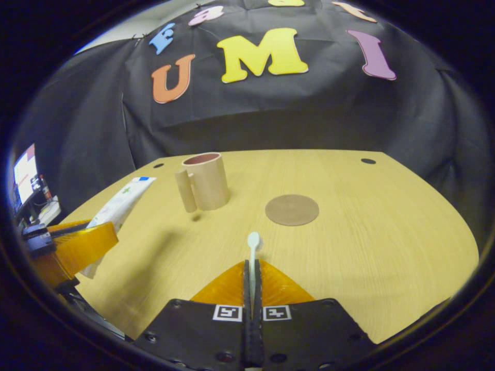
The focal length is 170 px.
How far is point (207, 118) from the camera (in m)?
0.66
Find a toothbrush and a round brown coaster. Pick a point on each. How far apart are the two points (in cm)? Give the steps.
Toothbrush: pixel (255, 243), depth ≈ 16.0 cm
Round brown coaster: pixel (292, 209), depth ≈ 29.7 cm
Offset in the image plane ≈ 7.2 cm
Depth offset = 29.7 - 16.0 = 13.7 cm
Distance = sqrt(offset in the image plane^2 + depth offset^2) = sqrt(7.2^2 + 13.7^2) = 15.5 cm
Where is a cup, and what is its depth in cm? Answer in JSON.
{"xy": [200, 178], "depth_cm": 29.0}
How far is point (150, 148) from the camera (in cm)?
84.8
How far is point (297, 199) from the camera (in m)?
0.32
